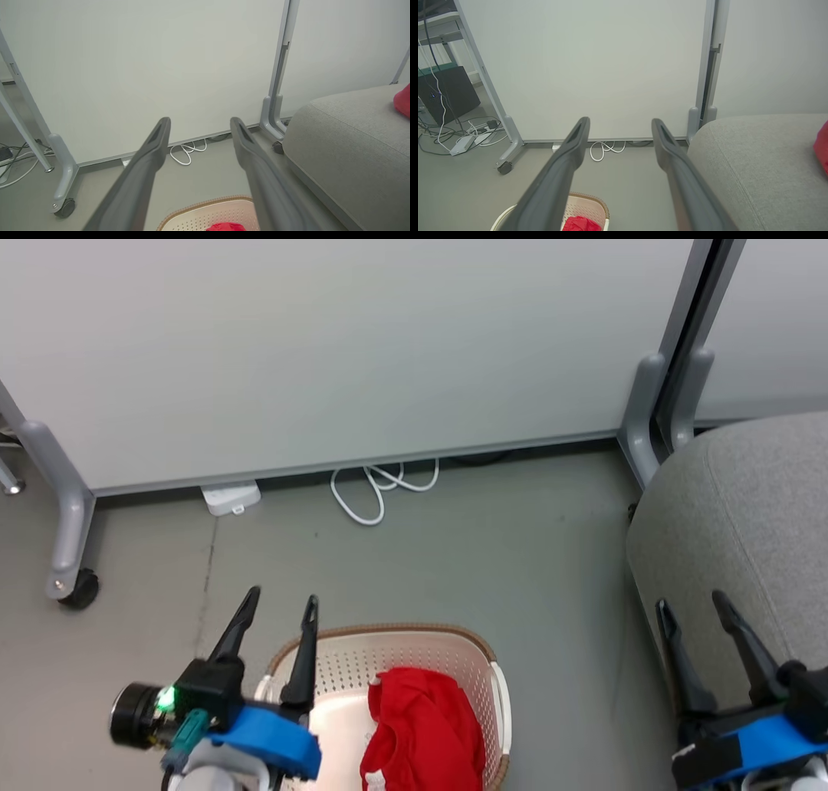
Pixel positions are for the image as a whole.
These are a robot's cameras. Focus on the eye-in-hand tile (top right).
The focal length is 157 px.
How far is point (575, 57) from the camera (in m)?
0.656
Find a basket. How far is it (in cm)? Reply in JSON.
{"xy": [585, 205], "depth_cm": 47.7}
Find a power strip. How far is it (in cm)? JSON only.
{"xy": [463, 141], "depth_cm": 107.2}
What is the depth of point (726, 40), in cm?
57.0
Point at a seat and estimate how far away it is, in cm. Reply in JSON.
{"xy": [757, 154], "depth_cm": 28.1}
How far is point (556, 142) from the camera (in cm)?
89.3
